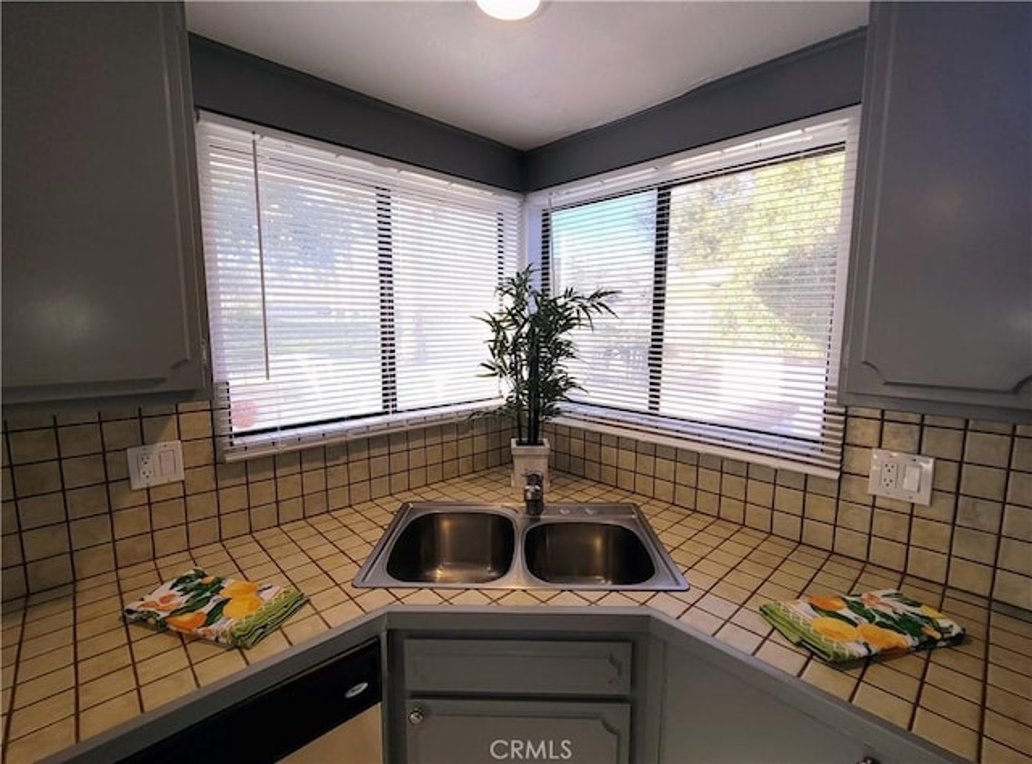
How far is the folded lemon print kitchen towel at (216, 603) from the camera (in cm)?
100.3
